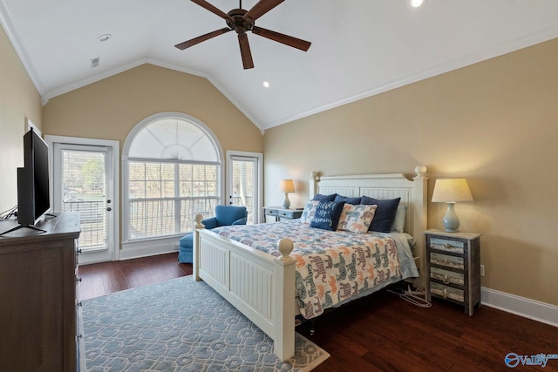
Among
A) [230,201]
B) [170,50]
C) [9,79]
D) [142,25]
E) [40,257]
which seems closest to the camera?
[40,257]

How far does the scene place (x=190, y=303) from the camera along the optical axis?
2854mm

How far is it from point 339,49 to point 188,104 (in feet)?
10.1

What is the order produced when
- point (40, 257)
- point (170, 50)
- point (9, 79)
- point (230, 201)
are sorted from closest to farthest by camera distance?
point (40, 257) < point (9, 79) < point (170, 50) < point (230, 201)

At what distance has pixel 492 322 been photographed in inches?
97.6

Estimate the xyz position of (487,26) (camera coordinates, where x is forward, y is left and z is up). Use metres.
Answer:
(2.59, -2.04, 1.56)

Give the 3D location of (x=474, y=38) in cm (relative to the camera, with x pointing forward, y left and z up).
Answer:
(272, -202, 152)

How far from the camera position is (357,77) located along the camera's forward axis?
3.79 m

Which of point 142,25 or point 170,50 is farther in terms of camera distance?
point 170,50

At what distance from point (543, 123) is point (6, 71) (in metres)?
4.86

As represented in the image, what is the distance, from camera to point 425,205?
3.22m

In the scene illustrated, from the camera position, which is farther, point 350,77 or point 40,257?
point 350,77

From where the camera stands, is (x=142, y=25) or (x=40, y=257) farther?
(x=142, y=25)

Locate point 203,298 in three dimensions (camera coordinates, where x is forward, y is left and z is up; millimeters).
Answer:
(2977, 848, -1265)

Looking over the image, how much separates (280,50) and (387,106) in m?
1.80

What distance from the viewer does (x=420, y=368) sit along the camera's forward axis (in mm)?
1873

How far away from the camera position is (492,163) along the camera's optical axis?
2.78 metres

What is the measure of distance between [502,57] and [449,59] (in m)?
0.48

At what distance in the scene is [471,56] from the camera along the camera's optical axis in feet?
9.41

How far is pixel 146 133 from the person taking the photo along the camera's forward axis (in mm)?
4801

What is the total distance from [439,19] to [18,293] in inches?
156

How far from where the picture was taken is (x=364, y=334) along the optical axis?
232 centimetres

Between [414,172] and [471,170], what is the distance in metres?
0.61
